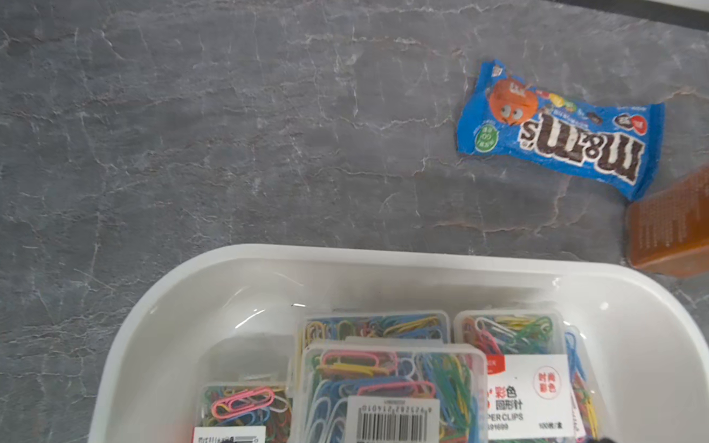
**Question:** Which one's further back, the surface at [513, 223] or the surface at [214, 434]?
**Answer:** surface at [513, 223]

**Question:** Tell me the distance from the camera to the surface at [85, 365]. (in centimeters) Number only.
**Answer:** 20.9

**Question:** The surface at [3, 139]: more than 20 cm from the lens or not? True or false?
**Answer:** true

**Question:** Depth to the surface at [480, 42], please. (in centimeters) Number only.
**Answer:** 25.6

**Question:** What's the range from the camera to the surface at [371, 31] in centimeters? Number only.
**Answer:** 26.1

